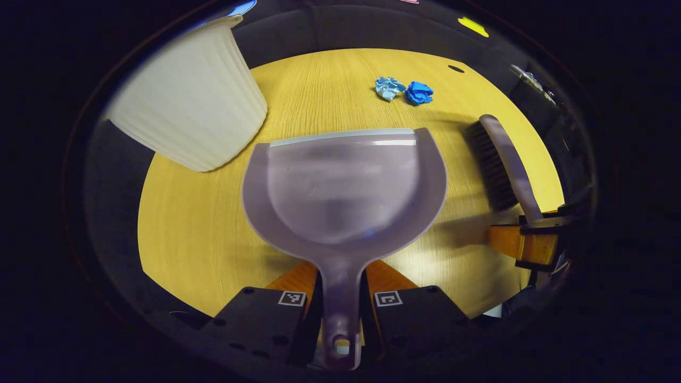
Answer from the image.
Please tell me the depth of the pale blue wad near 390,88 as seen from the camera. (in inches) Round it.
The pale blue wad near 390,88 sits about 8 inches away.
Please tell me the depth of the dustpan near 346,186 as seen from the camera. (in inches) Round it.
The dustpan near 346,186 sits about 6 inches away.
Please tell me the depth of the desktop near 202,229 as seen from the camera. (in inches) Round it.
The desktop near 202,229 sits about 7 inches away.
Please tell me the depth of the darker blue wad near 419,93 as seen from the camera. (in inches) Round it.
The darker blue wad near 419,93 sits about 8 inches away.
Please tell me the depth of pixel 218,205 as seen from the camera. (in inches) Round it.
Pixel 218,205 sits about 7 inches away.
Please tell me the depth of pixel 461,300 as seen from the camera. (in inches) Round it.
Pixel 461,300 sits about 5 inches away.
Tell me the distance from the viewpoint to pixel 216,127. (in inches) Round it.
Maybe 5 inches.
